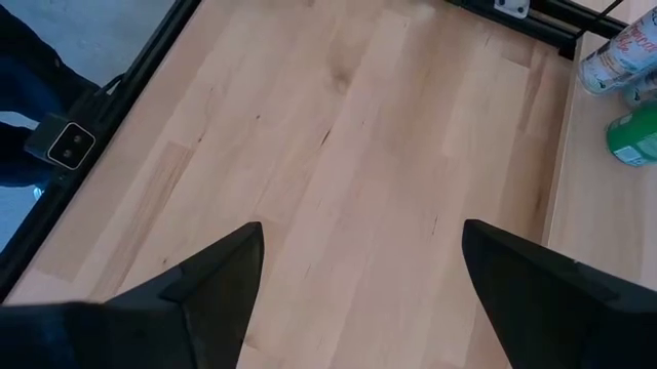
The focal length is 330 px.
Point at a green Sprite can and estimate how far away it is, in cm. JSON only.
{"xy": [632, 128], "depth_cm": 38.8}
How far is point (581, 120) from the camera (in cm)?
42.7
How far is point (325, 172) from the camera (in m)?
0.410
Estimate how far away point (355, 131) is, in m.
0.431
